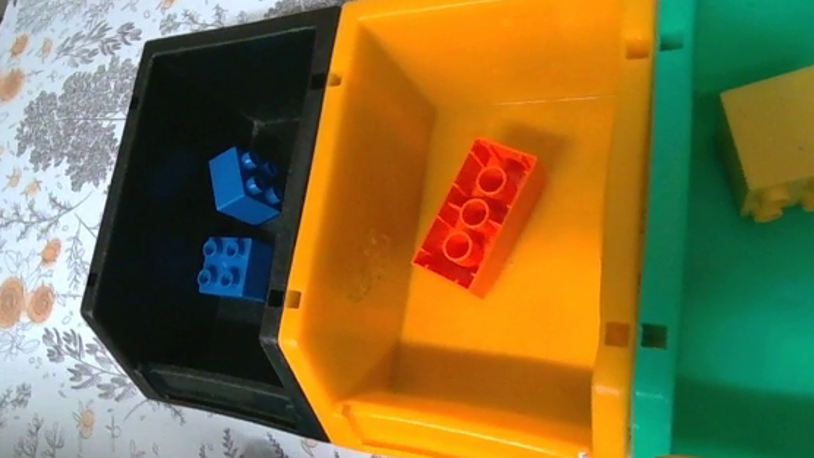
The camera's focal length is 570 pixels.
Input: Which of the blue brick at (246, 189) or the orange-yellow bin at (502, 385) would a compact lightbox less easily hold for photographing?
Output: the orange-yellow bin
Input: The blue brick at (246, 189) lands on which side, left or right, if the image is flipped top-to-bottom?
Output: left
